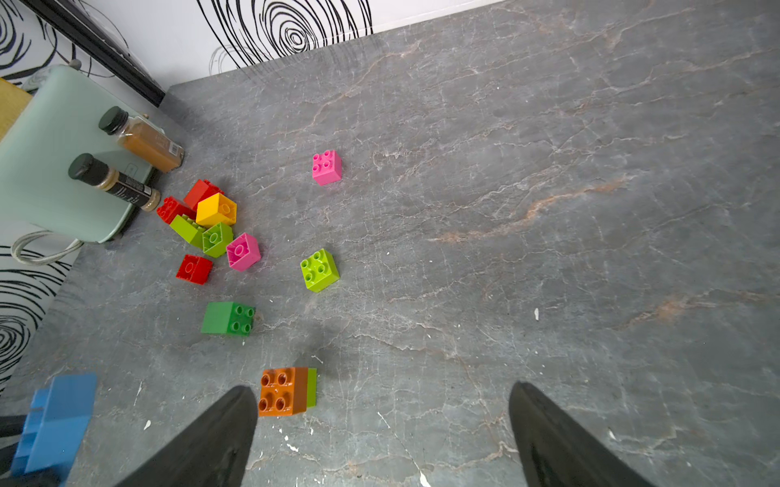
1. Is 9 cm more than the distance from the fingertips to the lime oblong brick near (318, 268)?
No.
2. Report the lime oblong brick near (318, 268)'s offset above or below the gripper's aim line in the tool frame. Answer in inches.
Down 2.5 in.
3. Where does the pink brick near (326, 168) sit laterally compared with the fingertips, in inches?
Left 2.8 in.
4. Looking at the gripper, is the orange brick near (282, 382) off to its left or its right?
Left.
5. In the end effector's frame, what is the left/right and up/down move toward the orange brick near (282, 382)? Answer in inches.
Left 3.1 in, down 4.0 in.
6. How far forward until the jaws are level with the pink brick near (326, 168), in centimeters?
27.7 cm.
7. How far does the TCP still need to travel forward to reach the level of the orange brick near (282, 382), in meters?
0.084 m.
